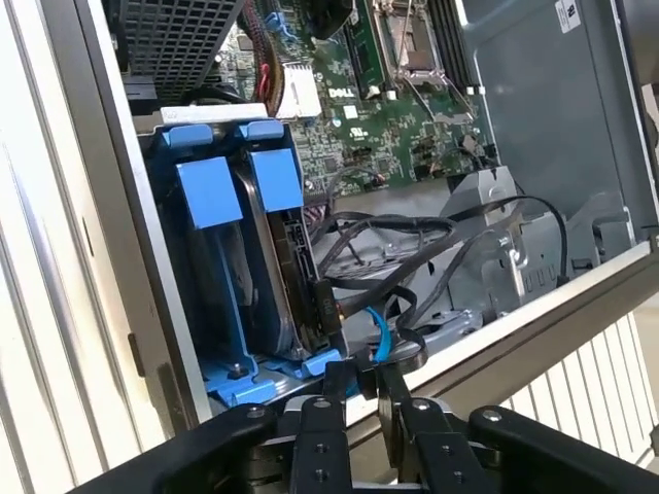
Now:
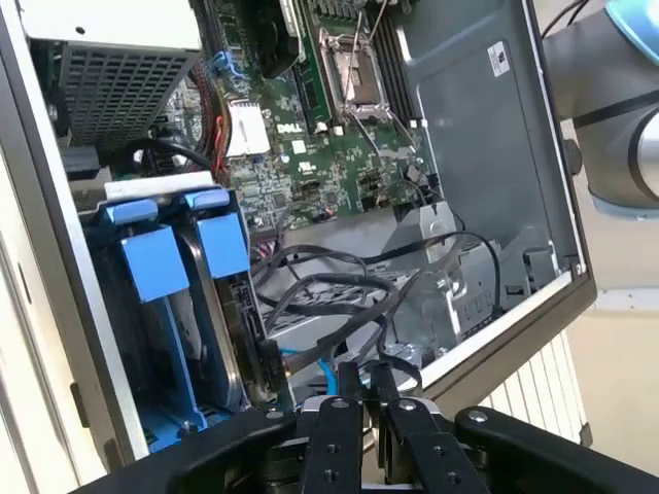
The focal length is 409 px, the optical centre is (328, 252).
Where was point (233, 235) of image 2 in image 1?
[286, 169]
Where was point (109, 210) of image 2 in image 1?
[165, 135]
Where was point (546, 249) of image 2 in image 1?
[620, 219]
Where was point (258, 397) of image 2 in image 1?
[310, 341]
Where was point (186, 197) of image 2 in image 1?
[241, 128]
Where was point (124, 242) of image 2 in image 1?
[179, 166]
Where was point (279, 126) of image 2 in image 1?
[331, 90]
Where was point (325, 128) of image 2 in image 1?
[378, 91]
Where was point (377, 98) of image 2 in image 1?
[432, 64]
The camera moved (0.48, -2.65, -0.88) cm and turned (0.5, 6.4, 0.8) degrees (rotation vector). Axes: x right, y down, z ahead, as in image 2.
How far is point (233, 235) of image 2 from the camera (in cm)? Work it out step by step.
In image 1: (286, 169)
Lens distortion: small
Corrected for the turn = (286, 169) rotated by (-0.5, -6.4, -0.8) degrees = (238, 172)
Disparity in y = 172 − 235 = -63 px
Pixels from centre = 172 − 252 = -80 px
Depth = (focal length × move down − pixels from centre × move ahead) ÷ disparity = (409 × (-2.65) − (-80) × (-0.88)) ÷ (-63) = (-1083.85 − 70.4) ÷ (-63) = -1154.25 ÷ (-63) = 18.3 cm
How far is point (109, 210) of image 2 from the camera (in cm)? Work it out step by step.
In image 1: (165, 135)
Lens distortion: small
Corrected for the turn = (165, 135) rotated by (-0.5, -6.4, -0.8) degrees = (108, 135)
Disparity in y = 135 − 210 = -75 px
Pixels from centre = 135 − 252 = -117 px
Depth = (focal length × move down − pixels from centre × move ahead) ÷ disparity = (409 × (-2.65) − (-117) × (-0.88)) ÷ (-75) = (-1083.85 − 102.96) ÷ (-75) = -1186.81 ÷ (-75) = 15.8 cm
